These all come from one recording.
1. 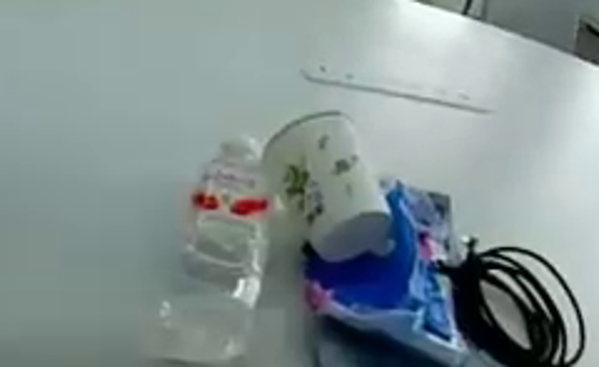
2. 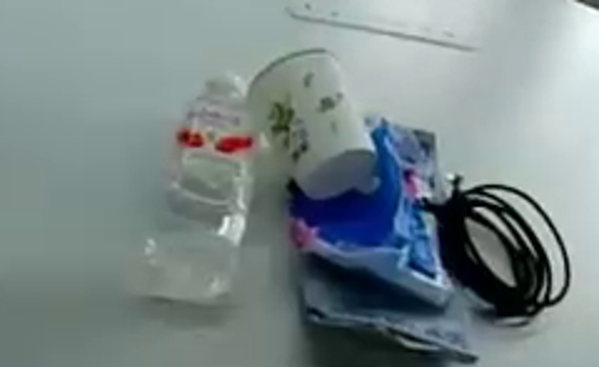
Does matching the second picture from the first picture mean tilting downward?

Yes

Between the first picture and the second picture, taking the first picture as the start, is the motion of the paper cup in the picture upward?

Yes

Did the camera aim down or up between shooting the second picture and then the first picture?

Up

